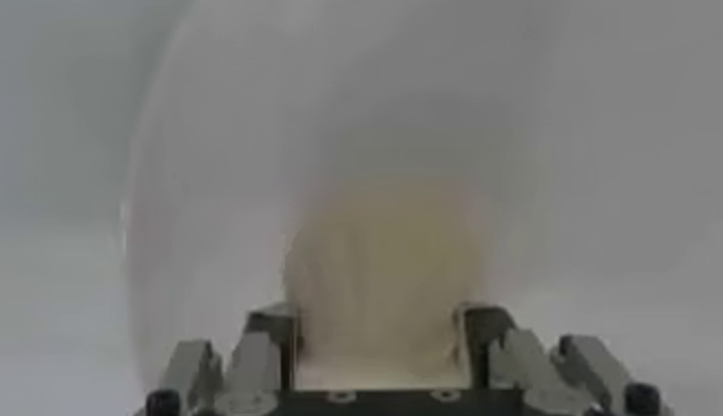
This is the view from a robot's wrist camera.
How much is the distance from point (164, 29) to point (219, 118), in centimetres? Answer in JSON.
Answer:
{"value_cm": 3.7}
In three-dimensional space, how far apart are point (611, 52) and point (18, 12), in centimetres? Answer in JSON.
Answer:
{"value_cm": 19.0}
Estimate the distance from the camera to point (224, 113). Give it in centimetres. Answer in JSON.
Answer:
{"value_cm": 22.4}
